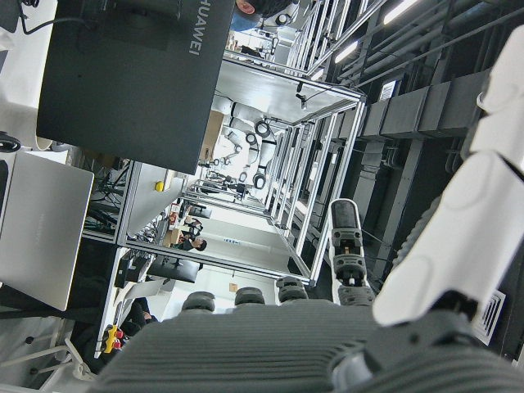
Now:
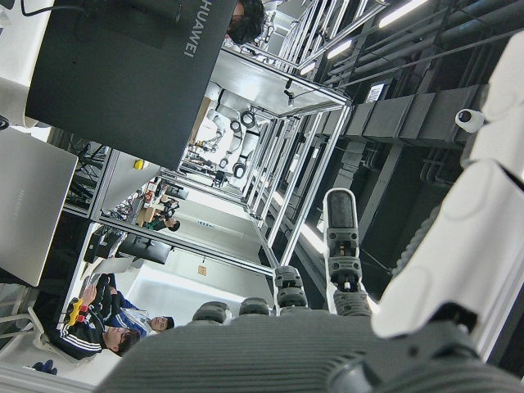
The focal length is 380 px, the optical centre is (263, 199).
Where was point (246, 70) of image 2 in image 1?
[255, 79]
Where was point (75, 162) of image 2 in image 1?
[92, 179]
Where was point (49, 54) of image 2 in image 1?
[54, 70]
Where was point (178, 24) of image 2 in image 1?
[179, 22]
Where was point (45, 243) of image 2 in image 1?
[69, 264]
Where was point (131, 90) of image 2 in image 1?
[139, 96]
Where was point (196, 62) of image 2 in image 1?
[203, 60]
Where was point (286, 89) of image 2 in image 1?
[298, 93]
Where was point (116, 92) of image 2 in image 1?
[124, 100]
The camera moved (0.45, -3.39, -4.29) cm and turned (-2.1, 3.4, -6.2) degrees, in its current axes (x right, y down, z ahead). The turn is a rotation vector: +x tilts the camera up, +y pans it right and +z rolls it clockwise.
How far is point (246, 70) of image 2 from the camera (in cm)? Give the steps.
Same point in image 1: (255, 79)
Lens distortion: small
With the camera's turn undone = (255, 79) rotated by (2.1, -3.4, 6.2) degrees = (246, 62)
Shift in y = 62 − 70 = -8 px, too small to triangulate
Depth ≈ 242.6 cm
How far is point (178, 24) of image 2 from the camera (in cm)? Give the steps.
Same point in image 1: (179, 22)
Lens distortion: small
With the camera's turn undone = (179, 22) rotated by (2.1, -3.4, 6.2) degrees = (174, -7)
Shift in y = -7 − 24 = -31 px
Pixels from centre = -7 − 199 = -206 px
Depth = (focal length × move down − pixels from centre × move ahead) ÷ shift = (380 × (-3.39) − (-206) × (-4.29)) ÷ (-31) = (-1288.2 − 883.74) ÷ (-31) = -2171.94 ÷ (-31) = 70.1 cm
